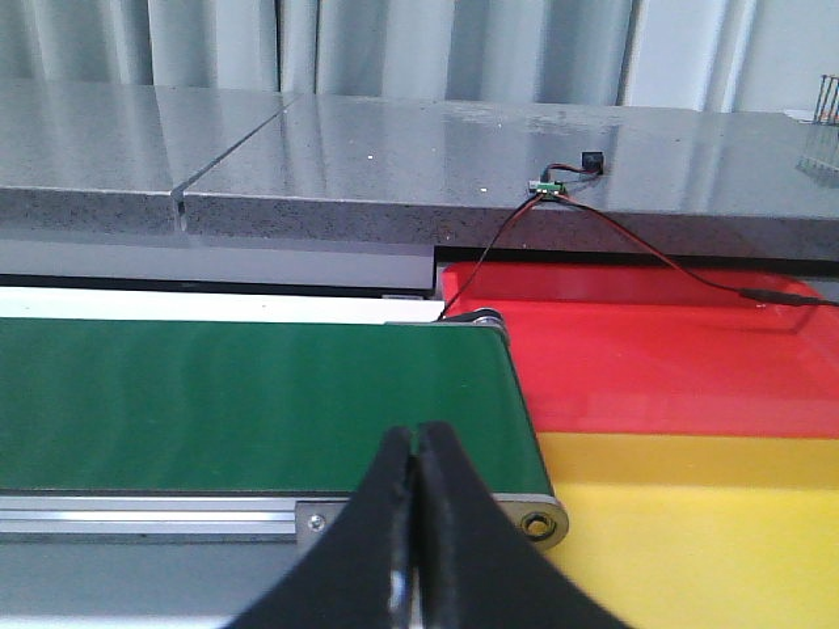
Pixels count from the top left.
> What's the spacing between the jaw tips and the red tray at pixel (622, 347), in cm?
43.8 cm.
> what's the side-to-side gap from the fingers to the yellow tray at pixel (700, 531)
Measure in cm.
Right by 14.8 cm.
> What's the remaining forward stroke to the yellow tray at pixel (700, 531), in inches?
7.3 in.
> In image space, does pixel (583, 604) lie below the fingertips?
Yes.
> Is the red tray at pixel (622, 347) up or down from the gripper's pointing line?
Down.
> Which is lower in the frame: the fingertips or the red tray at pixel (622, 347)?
The fingertips.
